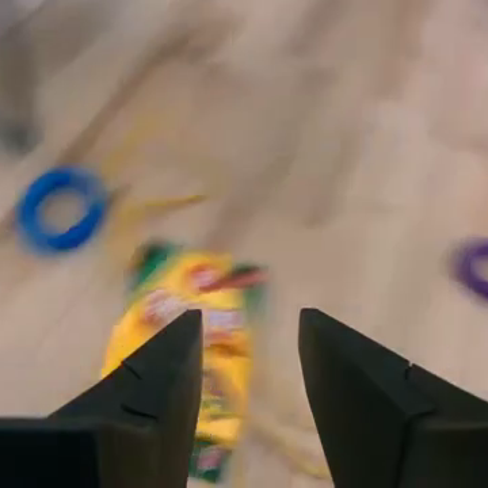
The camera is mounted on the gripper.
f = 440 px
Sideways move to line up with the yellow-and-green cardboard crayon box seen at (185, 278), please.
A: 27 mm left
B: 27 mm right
A
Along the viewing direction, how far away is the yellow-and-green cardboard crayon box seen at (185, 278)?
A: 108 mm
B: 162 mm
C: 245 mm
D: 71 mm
C
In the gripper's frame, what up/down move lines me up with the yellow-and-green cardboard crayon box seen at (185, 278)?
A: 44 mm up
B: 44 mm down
B
